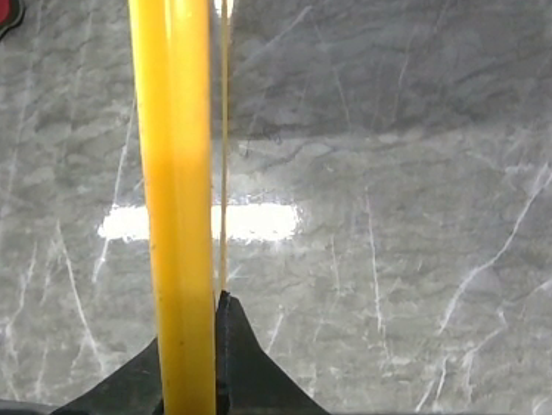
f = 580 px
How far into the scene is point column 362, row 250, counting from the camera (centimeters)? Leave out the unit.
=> 34.2
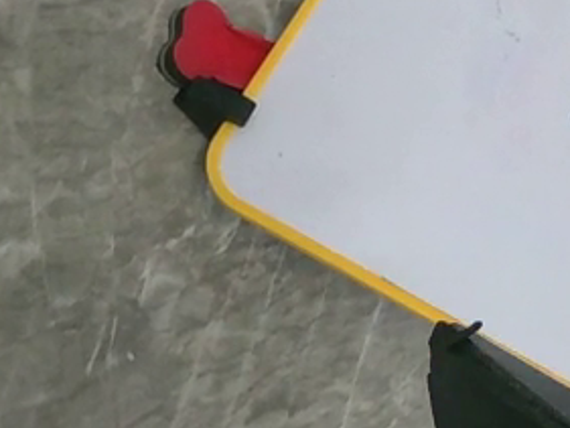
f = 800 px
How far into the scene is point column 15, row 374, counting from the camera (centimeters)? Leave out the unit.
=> 34.2
